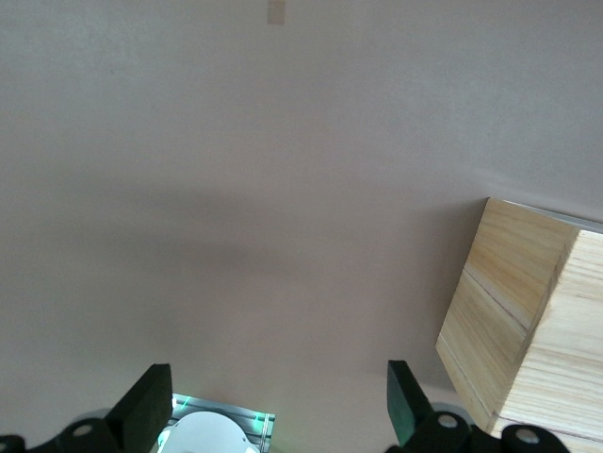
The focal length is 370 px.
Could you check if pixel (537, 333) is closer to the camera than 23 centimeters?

No

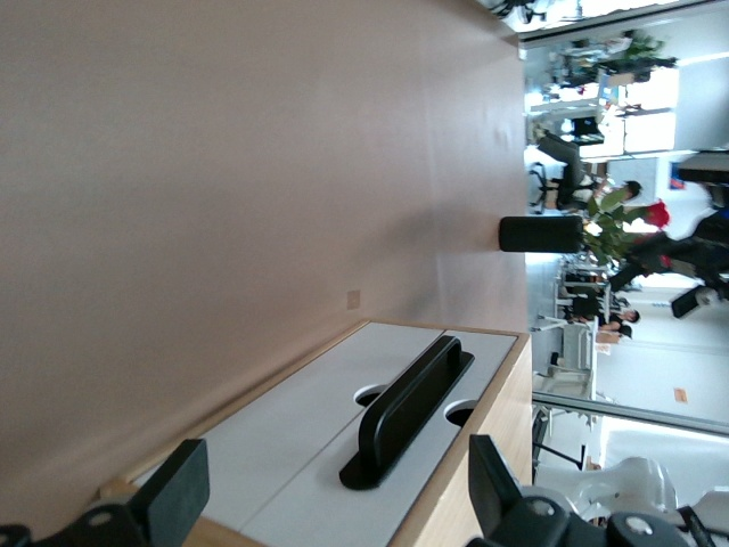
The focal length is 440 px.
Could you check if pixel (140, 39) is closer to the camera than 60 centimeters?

Yes

